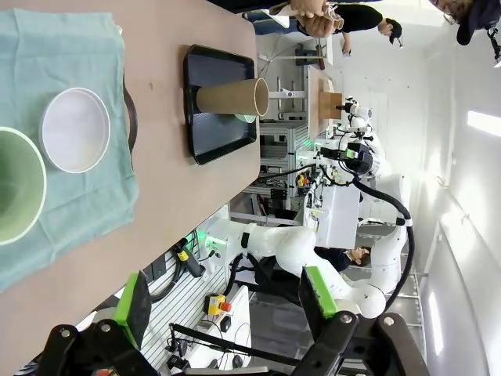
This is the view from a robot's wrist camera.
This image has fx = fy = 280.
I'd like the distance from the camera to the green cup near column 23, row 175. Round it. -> From the lens, the green cup near column 23, row 175 is about 20 cm away.
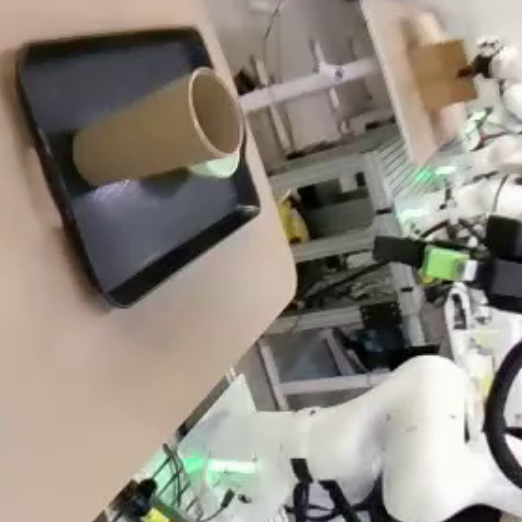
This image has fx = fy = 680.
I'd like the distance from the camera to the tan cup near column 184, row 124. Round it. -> From the lens, the tan cup near column 184, row 124 is about 58 cm away.
